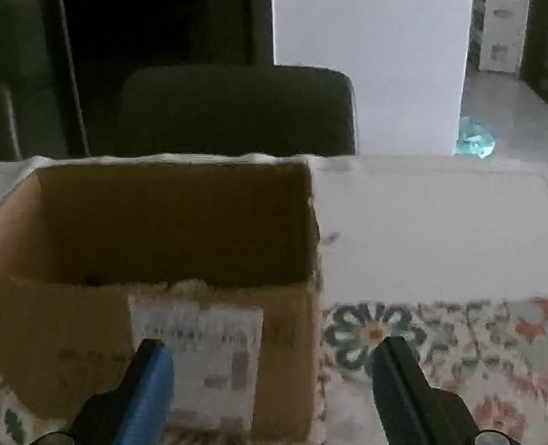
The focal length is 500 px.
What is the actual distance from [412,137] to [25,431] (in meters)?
1.458

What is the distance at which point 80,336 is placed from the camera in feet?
0.917

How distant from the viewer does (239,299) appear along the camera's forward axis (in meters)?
0.256

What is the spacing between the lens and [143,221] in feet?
1.319

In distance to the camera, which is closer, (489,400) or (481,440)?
(481,440)

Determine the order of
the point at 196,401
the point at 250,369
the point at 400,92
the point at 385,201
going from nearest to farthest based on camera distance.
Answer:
1. the point at 250,369
2. the point at 196,401
3. the point at 385,201
4. the point at 400,92

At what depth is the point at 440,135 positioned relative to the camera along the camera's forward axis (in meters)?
1.554

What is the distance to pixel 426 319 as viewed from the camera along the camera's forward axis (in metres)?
0.438

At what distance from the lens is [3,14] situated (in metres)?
1.485

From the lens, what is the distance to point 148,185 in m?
0.383

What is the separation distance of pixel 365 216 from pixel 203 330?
34.7cm

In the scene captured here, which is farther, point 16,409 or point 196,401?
point 16,409

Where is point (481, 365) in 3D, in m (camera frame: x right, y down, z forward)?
(0.178, 0.123, 0.388)

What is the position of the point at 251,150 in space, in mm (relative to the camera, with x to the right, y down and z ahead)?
(-33, -106, 721)

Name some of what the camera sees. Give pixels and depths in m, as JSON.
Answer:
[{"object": "floral mat", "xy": [505, 349], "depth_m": 0.398}, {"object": "white table", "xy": [465, 213], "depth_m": 0.573}]

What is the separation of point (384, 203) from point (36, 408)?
1.467ft

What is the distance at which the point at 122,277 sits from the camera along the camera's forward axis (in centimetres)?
43.5

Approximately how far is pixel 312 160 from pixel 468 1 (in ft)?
3.220
